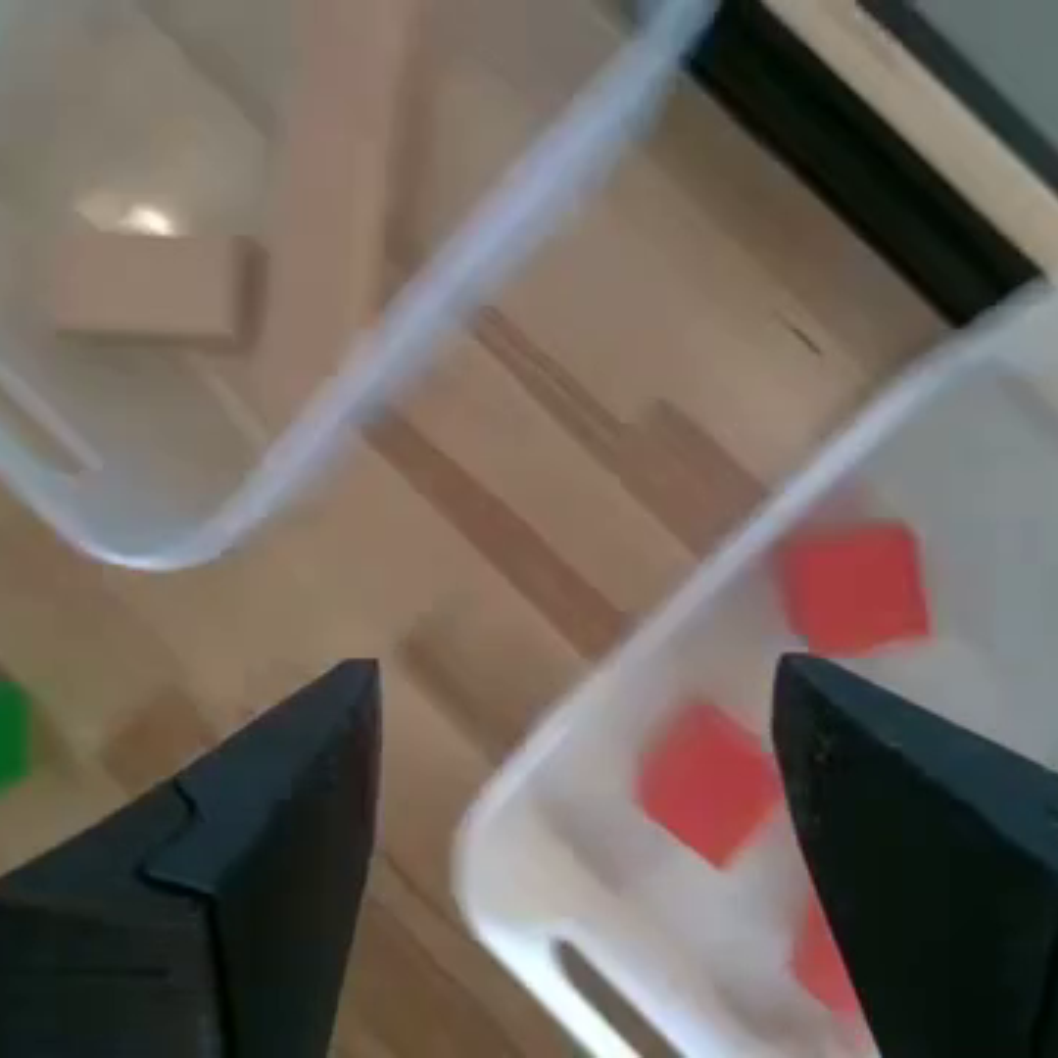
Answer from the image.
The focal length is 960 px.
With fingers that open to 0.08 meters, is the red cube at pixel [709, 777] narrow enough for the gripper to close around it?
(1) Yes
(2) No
(1) Yes
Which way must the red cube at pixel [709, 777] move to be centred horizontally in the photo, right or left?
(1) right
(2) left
(2) left
